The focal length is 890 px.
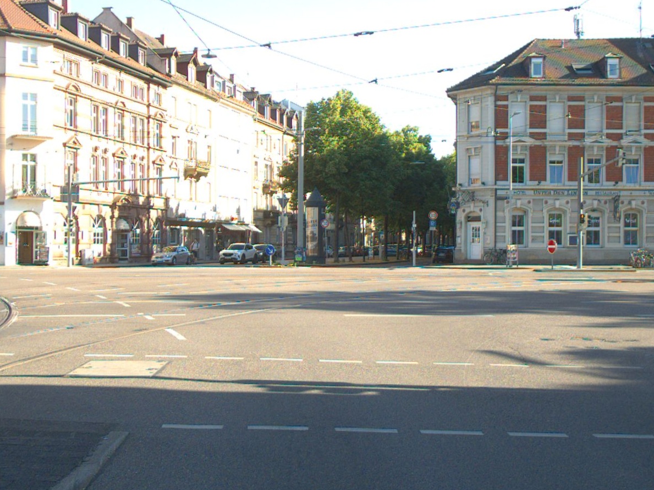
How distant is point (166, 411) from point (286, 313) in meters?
9.25

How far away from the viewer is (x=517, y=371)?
10189mm

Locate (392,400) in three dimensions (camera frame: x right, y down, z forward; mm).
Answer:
(606, 1385, 8305)

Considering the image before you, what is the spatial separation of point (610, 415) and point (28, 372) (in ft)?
19.1

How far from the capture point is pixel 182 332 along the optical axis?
13372 millimetres

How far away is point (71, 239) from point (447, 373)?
50829mm

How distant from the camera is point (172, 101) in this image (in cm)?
7742

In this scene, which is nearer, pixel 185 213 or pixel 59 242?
pixel 59 242

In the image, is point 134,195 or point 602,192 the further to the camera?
point 134,195

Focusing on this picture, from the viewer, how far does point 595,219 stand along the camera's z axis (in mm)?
58733

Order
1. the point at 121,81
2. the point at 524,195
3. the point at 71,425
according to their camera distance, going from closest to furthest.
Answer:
1. the point at 71,425
2. the point at 524,195
3. the point at 121,81

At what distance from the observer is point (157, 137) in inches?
2940

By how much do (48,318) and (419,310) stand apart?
7.31 m

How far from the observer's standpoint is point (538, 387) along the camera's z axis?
9286mm

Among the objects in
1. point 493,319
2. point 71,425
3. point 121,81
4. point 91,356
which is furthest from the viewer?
point 121,81

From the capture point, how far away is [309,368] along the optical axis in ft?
33.2

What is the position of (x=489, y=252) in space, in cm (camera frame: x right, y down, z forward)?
(1051, 44, 5758)

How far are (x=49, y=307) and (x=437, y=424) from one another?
40.6 ft

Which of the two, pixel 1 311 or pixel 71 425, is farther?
pixel 1 311

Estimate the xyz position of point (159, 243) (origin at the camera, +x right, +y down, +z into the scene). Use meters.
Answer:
(-14.27, -0.14, 75.36)

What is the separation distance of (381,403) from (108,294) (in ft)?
51.4

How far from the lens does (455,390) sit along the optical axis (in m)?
8.99

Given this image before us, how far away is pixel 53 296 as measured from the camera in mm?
21326
